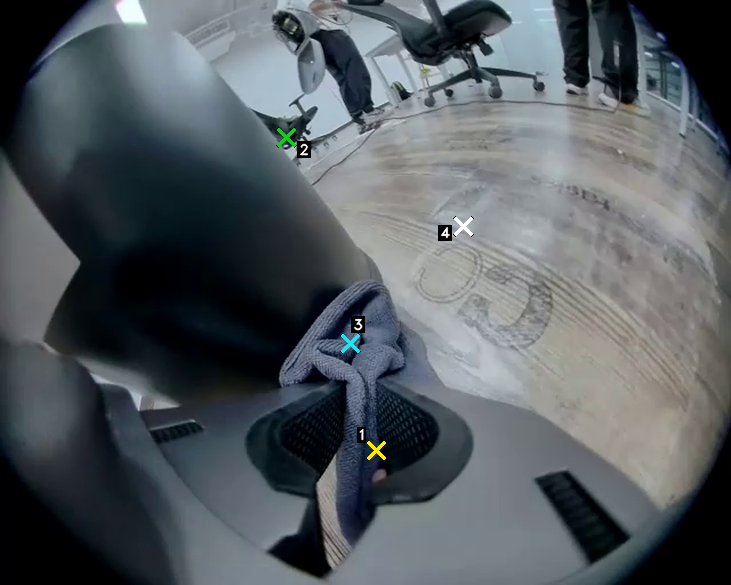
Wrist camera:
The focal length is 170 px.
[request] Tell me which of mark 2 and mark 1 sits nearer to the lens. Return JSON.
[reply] {"answer": "mark 1"}
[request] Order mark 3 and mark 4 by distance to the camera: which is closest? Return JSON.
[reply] {"answer": "mark 3"}
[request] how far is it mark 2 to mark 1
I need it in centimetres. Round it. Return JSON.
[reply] {"answer_cm": 243}
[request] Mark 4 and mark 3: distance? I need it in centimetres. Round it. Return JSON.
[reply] {"answer_cm": 15}
